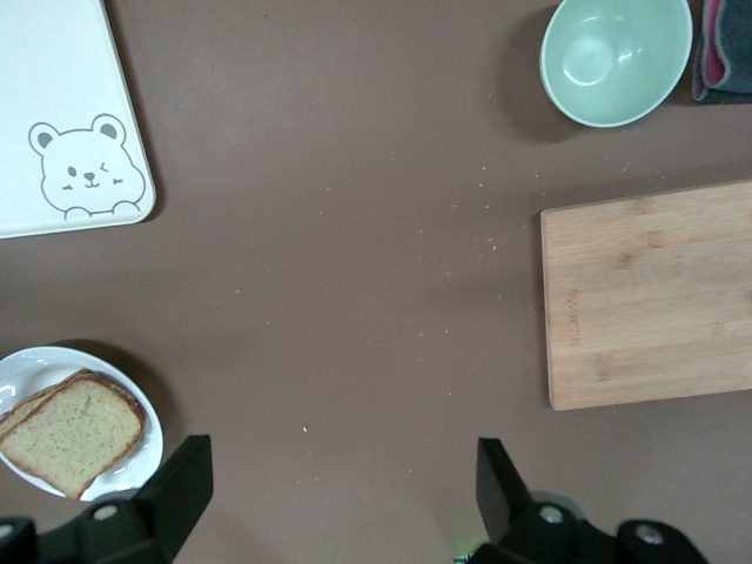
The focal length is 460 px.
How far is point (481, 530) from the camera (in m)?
0.61
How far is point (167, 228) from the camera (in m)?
0.50
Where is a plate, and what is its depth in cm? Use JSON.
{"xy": [29, 370], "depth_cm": 54.3}
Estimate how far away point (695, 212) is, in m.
0.45
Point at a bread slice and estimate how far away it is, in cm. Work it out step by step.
Position in the image: (85, 425)
Endpoints: (43, 399), (108, 468)
Size in pixels = sqrt((108 - 43)^2 + (468 - 399)^2) = 95 px
Actual size ≈ 11.1 cm
Depth = focal length * actual size / size in pixels = 460 * 11.1 / 95 = 53.7 cm
